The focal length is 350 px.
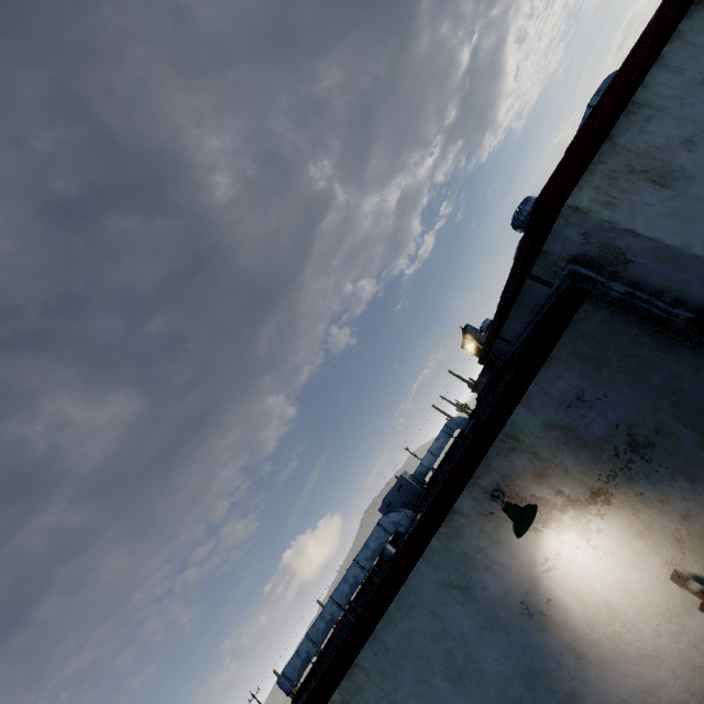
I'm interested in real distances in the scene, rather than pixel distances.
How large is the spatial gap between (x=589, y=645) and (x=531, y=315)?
4.91 metres

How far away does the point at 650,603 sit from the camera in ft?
13.4

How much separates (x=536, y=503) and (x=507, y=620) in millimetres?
1491

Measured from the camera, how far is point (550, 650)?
14.0 feet

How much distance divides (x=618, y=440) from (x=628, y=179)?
10.0 feet

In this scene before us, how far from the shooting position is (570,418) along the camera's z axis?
4.64m

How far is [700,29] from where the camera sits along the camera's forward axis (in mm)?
3551

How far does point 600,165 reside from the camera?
358 centimetres

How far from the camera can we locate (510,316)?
739cm

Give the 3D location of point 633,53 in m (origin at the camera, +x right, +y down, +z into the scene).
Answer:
(2.88, -3.06, 3.61)

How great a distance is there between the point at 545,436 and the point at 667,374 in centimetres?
165

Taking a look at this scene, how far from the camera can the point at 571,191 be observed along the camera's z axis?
356cm

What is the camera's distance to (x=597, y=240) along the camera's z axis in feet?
12.4

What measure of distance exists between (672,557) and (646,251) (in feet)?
11.6

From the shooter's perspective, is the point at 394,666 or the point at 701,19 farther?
the point at 394,666

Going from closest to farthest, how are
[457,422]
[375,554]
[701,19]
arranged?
[701,19] < [375,554] < [457,422]

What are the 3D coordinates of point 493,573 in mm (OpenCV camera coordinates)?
(1834, 2875, 4566)

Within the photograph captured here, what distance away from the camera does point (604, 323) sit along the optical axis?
4.73 m

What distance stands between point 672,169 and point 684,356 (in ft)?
7.71

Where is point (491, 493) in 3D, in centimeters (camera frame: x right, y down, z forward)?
(187, 190, 474)

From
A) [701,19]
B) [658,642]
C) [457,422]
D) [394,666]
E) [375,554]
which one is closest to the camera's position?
[701,19]
